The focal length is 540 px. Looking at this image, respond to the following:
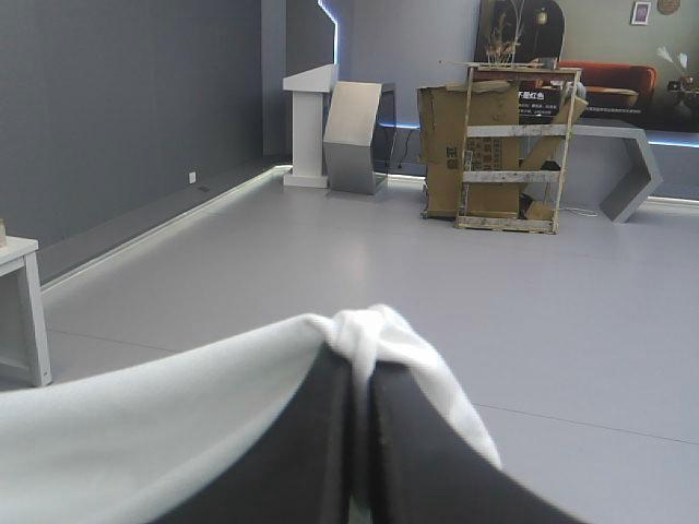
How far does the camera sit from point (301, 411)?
0.089m

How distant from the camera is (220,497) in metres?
0.065

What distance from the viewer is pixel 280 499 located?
0.064 metres

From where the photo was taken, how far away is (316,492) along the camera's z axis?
0.065m

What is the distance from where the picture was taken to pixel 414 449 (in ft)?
0.250

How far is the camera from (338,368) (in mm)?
103
